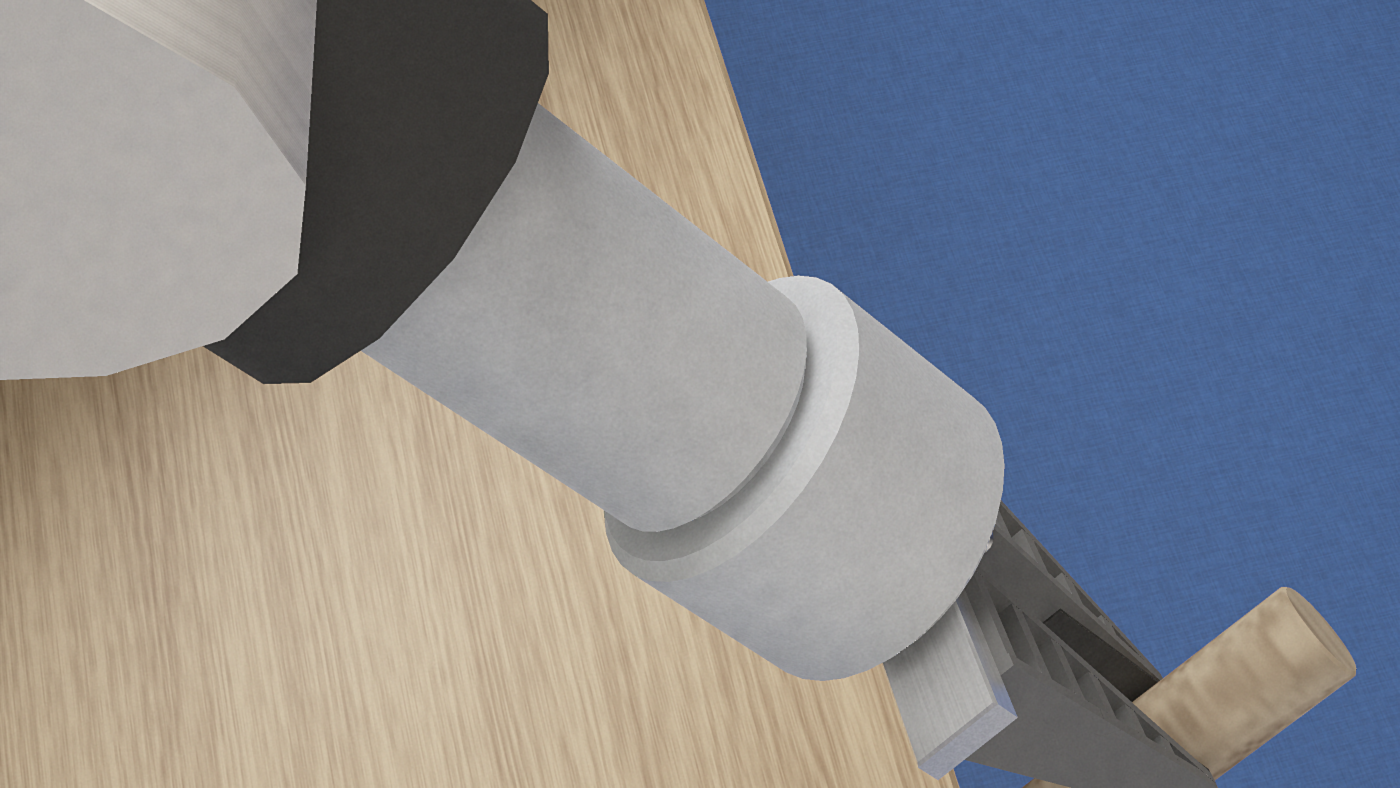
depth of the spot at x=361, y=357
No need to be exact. approx. 57cm
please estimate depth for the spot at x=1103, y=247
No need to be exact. approx. 144cm
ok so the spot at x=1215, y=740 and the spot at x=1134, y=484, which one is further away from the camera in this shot the spot at x=1134, y=484
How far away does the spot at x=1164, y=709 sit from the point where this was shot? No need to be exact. approx. 40cm
